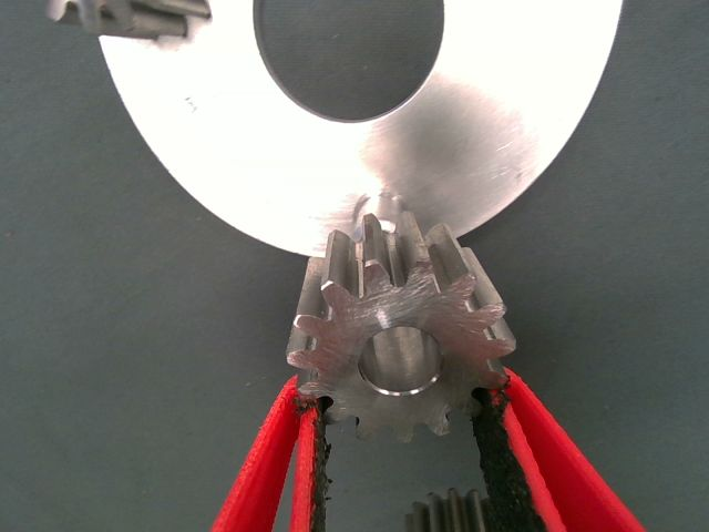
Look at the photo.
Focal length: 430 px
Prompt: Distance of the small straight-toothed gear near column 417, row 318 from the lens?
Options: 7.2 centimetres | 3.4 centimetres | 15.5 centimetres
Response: 7.2 centimetres

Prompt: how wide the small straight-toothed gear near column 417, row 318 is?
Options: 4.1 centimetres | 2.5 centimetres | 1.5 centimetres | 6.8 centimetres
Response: 4.1 centimetres

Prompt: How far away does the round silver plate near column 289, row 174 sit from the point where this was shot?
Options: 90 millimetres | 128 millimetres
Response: 128 millimetres

